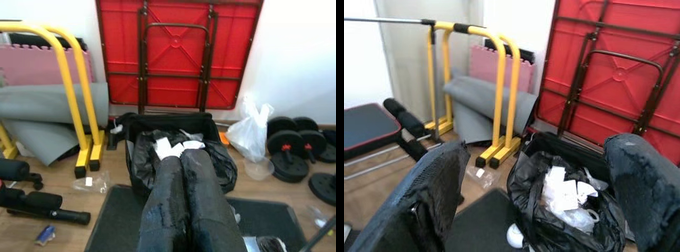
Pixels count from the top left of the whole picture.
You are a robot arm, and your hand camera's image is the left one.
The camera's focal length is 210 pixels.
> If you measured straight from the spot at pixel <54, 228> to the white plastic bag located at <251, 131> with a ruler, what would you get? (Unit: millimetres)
1177 millimetres
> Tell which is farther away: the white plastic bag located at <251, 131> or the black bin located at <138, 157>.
the white plastic bag
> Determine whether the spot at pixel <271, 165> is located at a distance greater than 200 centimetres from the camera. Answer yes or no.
no
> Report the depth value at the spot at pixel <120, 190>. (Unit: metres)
1.112 metres
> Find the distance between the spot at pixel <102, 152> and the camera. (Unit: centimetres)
133.9 centimetres
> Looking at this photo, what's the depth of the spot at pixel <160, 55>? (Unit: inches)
49.4 inches
